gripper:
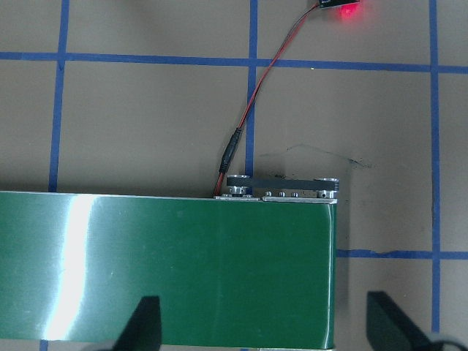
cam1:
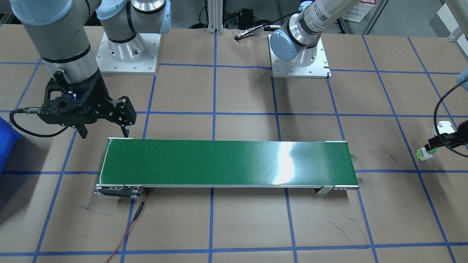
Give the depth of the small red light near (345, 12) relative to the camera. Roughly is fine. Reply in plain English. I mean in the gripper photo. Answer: Somewhere near 44 cm.
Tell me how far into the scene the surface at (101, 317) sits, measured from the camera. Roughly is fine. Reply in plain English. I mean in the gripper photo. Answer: Roughly 36 cm from the viewpoint.
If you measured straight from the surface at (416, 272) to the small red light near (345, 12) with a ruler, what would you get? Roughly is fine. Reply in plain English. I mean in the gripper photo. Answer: roughly 35 cm
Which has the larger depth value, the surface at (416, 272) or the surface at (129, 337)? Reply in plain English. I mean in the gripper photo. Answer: That's the surface at (416, 272).
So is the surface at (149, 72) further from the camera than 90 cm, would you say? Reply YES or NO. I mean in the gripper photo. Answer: NO
